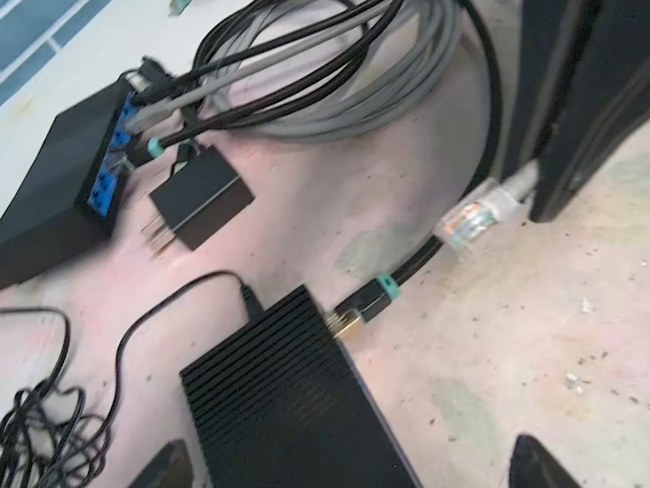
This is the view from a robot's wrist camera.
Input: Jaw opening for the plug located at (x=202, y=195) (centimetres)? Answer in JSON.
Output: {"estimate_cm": 4.0}
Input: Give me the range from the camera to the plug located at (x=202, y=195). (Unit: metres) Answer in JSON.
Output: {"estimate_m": 0.262}
